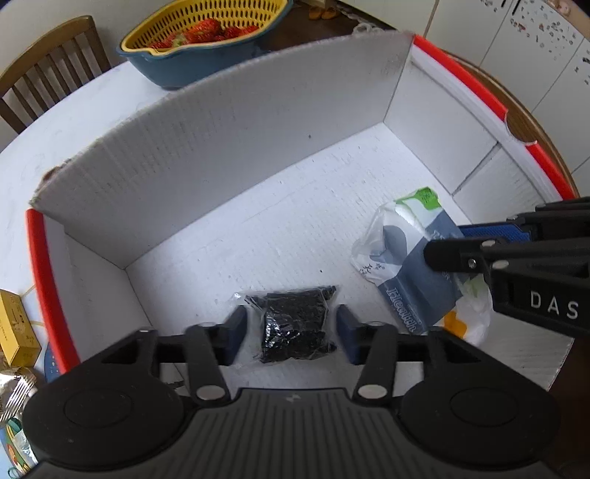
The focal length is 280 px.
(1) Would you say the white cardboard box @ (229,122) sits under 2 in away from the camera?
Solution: Nope
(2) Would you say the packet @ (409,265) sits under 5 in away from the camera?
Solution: Nope
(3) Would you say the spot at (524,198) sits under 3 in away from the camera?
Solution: Nope
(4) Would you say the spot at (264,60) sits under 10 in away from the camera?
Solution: Yep
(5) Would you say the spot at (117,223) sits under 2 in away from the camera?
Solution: Nope
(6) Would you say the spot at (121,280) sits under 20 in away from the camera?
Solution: Yep
